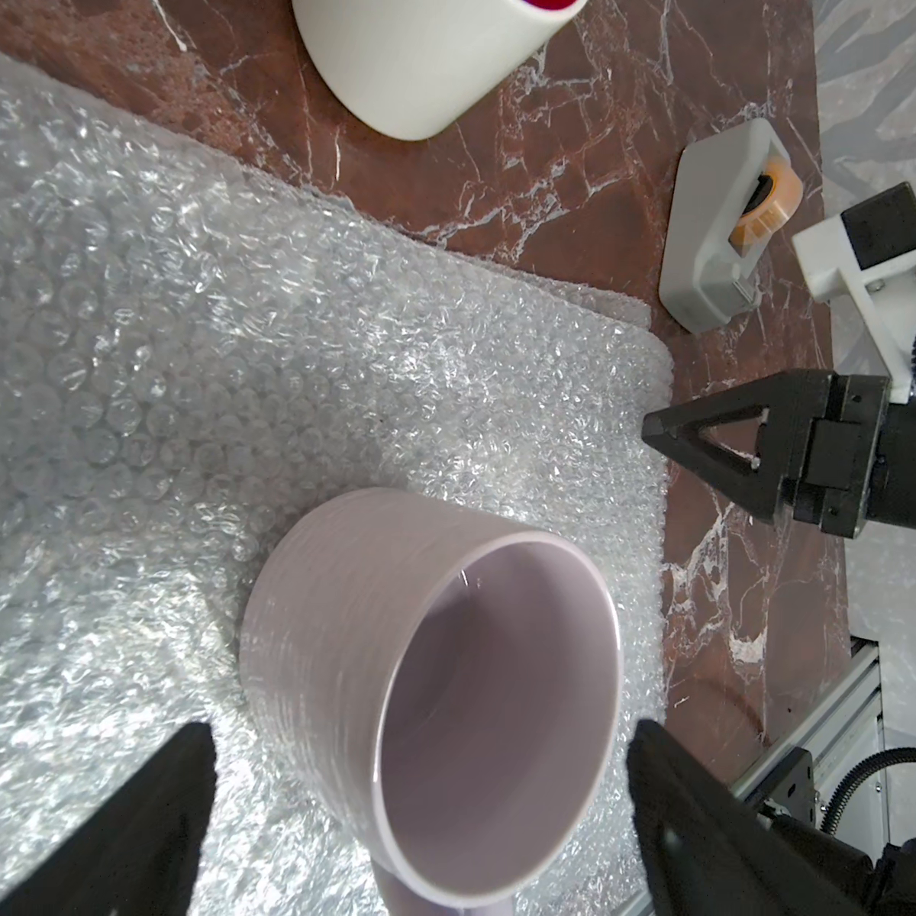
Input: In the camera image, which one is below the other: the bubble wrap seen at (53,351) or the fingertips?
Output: the fingertips
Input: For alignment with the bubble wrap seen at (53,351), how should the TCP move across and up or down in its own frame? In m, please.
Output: left: 0.109 / up: 0.045
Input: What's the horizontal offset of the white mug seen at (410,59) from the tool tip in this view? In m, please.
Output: left: 0.003
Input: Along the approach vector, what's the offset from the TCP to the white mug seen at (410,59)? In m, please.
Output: 0.154
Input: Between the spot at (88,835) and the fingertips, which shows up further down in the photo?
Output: the spot at (88,835)
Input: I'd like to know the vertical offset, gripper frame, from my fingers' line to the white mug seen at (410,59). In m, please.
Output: up: 0.122
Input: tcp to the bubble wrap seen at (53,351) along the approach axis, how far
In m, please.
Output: 0.088
